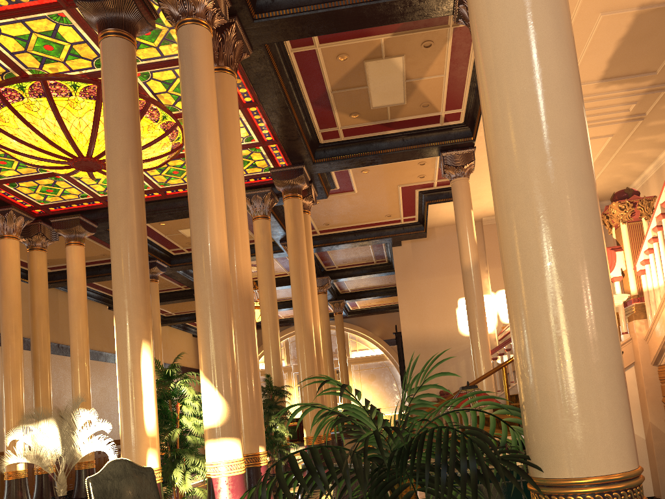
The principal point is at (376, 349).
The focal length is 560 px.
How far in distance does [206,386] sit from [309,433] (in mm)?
4814

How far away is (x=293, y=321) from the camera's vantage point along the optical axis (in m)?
27.1

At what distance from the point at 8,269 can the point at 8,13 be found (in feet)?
18.6

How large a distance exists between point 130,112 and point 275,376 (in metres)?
6.04

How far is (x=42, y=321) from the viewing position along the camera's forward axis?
37.8 feet

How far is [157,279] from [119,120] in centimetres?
999

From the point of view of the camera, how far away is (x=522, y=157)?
6.14 ft

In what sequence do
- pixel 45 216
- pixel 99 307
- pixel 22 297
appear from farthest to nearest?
pixel 99 307 → pixel 22 297 → pixel 45 216

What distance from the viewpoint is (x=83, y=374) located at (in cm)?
1133

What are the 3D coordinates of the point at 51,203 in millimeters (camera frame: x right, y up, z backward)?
(-6669, 2982, -11501)

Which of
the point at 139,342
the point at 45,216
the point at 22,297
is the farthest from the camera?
the point at 22,297

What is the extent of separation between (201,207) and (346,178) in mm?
6930

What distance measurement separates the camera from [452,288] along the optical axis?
16.1 metres

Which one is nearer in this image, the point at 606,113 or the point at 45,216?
the point at 606,113

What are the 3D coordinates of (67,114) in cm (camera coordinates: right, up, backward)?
(-438, 330, -789)

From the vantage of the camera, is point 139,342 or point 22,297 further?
point 22,297

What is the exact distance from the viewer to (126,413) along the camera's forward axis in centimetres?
537

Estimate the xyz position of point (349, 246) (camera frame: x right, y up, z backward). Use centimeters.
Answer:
(-80, 290, -1583)

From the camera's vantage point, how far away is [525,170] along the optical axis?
1.87 m

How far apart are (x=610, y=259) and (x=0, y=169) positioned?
10152 millimetres

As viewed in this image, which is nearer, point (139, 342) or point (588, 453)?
point (588, 453)

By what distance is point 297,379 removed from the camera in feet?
90.0

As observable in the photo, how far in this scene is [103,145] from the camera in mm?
8529
